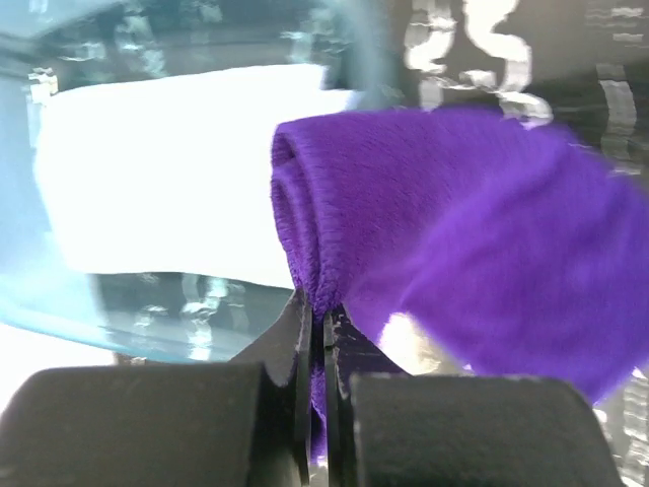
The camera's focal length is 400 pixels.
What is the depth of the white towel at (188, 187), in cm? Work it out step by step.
Real span ≈ 14.5 cm
Edge pixels: (183, 271), (197, 75)
Span in the image = √((197 − 183)² + (271 − 75)²) = 196 px
Depth = focal length × real span ÷ span in the image = 400 × 14.5 ÷ 196 = 29.6 cm
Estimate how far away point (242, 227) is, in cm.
27.9
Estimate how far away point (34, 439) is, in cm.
3.0
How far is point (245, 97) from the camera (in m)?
0.265
